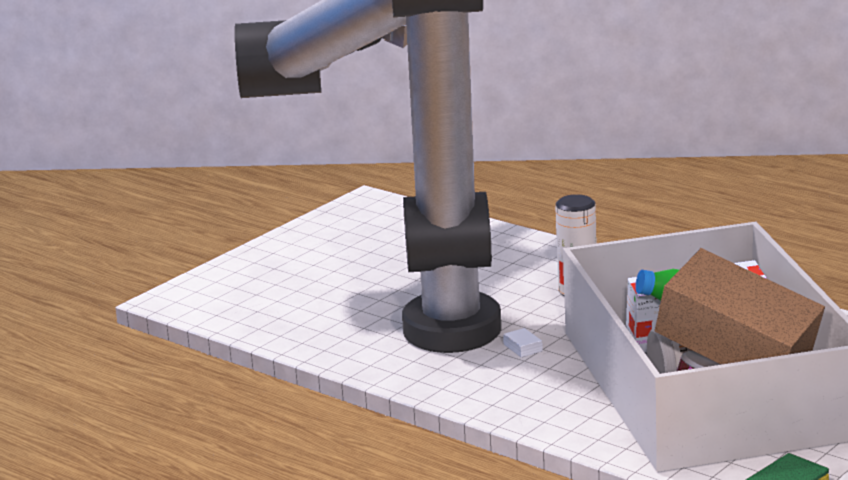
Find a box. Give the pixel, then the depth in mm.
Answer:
(735, 312), 2413 mm

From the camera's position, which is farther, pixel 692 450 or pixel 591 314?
pixel 591 314

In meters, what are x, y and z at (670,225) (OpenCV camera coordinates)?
(0.589, -0.035, 5.025)

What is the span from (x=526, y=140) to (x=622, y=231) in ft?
1.782

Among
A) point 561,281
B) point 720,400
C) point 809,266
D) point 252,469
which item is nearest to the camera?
point 720,400

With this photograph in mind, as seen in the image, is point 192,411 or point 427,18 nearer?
point 427,18

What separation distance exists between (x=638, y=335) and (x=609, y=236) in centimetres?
237.4

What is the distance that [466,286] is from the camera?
106.17 inches

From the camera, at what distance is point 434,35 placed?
249.7 cm

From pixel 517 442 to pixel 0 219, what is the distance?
3.065 m

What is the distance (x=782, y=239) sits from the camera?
16.118 feet

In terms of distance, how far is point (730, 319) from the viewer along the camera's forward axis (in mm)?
2408

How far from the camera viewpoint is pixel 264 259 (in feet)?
9.873

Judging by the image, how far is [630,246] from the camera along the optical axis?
2.695 m

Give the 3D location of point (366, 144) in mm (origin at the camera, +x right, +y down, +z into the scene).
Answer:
(-150, -249, 5492)

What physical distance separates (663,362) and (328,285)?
58.4cm

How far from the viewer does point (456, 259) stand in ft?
8.749

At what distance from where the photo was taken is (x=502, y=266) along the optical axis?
2941 millimetres
